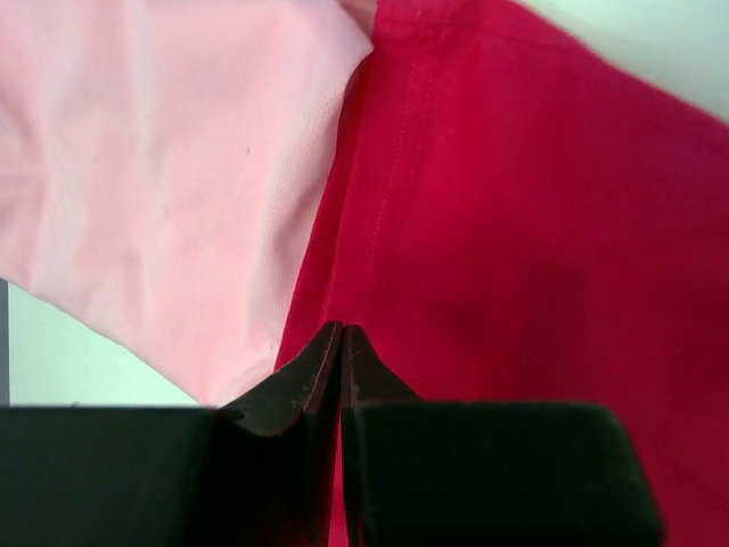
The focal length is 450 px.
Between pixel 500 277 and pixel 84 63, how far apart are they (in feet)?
0.659

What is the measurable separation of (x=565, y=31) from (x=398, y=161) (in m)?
0.062

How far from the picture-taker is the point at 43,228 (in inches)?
9.82

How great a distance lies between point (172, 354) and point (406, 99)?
162mm

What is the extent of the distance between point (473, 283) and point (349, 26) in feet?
0.292

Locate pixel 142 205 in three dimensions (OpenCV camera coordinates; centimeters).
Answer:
(-10.1, -3.5, 20.6)

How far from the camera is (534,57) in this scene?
132 mm

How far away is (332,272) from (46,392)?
29.8cm

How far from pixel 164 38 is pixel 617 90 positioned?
161 mm

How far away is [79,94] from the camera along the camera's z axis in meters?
0.205

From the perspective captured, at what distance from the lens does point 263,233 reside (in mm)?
169

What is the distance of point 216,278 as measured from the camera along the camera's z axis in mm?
194

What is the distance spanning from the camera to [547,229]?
13.8cm

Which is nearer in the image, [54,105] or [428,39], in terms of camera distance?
[428,39]

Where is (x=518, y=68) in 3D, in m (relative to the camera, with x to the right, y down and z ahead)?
(0.048, -0.064, 0.133)

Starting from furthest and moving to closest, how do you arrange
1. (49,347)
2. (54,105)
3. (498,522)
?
(49,347)
(54,105)
(498,522)

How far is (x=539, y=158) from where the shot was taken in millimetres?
136

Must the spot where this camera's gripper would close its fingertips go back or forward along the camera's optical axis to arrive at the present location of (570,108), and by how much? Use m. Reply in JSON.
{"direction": "back", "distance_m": 0.019}

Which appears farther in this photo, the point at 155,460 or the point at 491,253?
the point at 491,253

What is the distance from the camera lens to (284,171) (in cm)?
15.7

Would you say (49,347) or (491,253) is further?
(49,347)

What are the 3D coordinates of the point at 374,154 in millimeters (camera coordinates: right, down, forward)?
(5, -44, 154)

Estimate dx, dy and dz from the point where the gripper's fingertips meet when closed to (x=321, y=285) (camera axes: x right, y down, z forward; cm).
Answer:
(-0.9, -1.5, 1.6)

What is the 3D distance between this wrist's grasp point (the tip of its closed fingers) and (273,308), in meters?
0.038

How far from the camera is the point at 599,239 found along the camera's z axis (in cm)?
13.5

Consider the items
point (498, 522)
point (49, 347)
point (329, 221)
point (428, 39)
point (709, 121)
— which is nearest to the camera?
point (498, 522)

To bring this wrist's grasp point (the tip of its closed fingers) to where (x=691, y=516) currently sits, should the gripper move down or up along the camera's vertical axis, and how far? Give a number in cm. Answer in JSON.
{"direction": "down", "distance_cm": 5.6}
